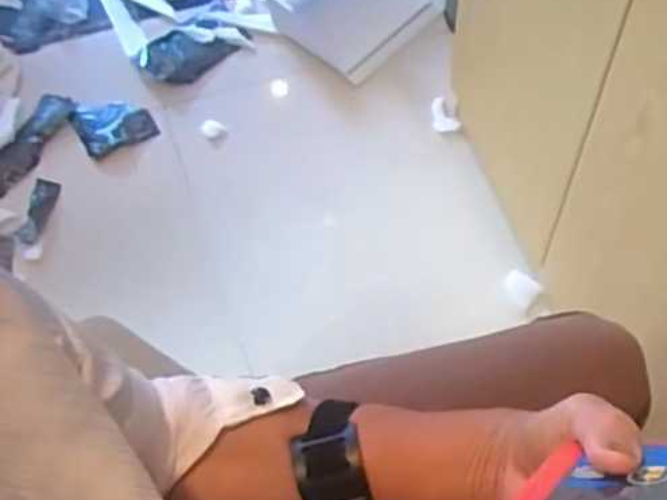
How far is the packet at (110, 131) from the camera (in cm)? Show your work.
Opposite edges: (78, 137), (146, 109)
True size ≈ 12.0 cm
Apparent size = sqrt((146 - 78)^2 + (137 - 109)^2) = 74 px
Focal length ≈ 790 px
Depth = focal length * true size / apparent size = 790 * 12.0 / 74 = 128.1 cm
